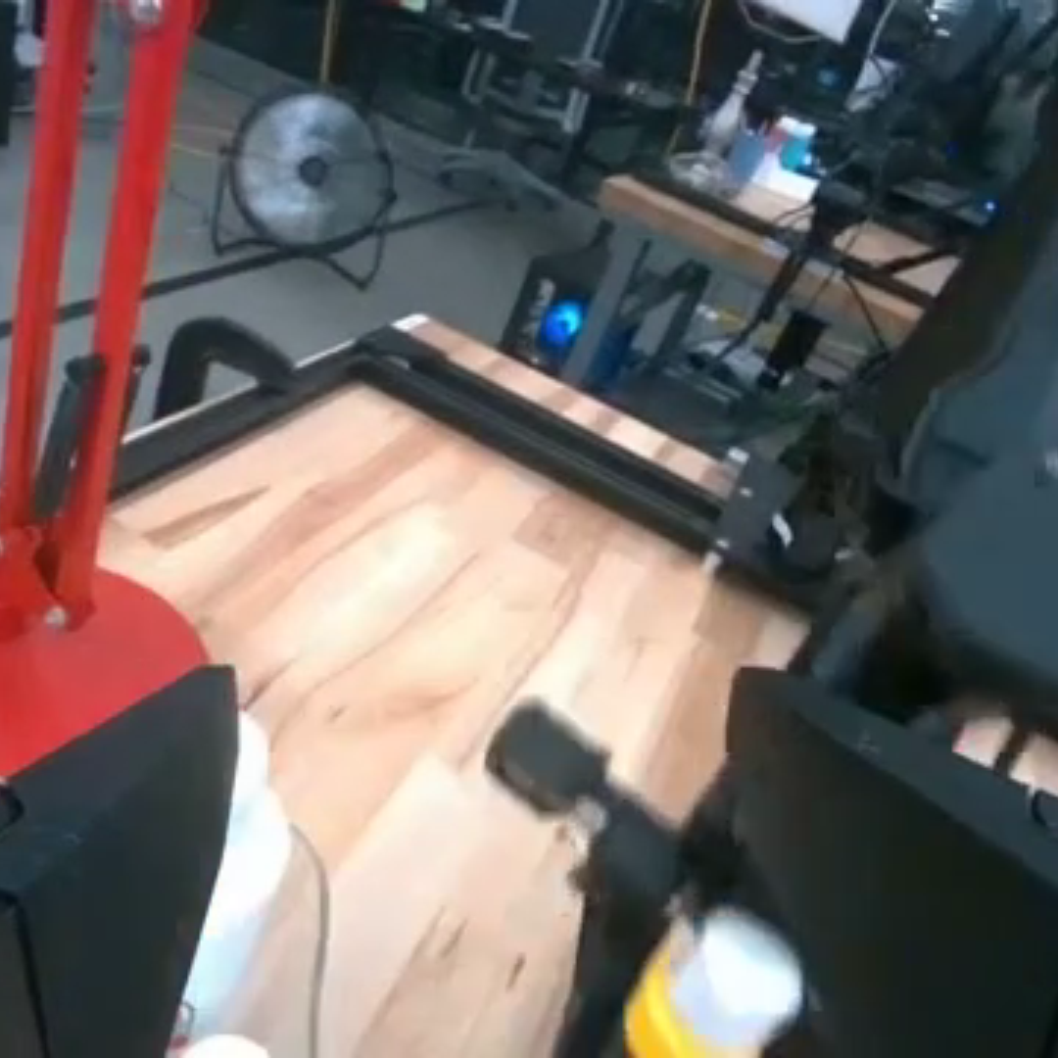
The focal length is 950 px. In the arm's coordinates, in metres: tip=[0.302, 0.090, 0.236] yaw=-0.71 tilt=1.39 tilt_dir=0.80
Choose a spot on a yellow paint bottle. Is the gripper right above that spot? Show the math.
Yellow paint bottle: at (715, 1003)
Going straight down, the gripper lands: below the image
Offset right in the image ≈ 0.108 m
Offset up in the image ≈ 0.062 m
Image right, in the arm's axes = (cos(yaw), sin(yaw)) = (cos(-0.71), sin(-0.71)) = (0.758, -0.652)
Image up, in the arm's axes = (-sin(yaw), cos(yaw)) = (0.652, 0.758)
Move = offset right × image right + offset up × image up = 0.108 × (0.758, -0.652) + 0.062 × (0.652, 0.758) = (0.122, -0.023) m
New position = tip + move = (0.302, 0.090) + (0.122, -0.023) = (0.424, 0.067) m
Distance to move = √(0.122² + (-0.023)²) = 0.124 m
Lined up (within 0.02 m)? 0.124 ≥ 0.02, so no
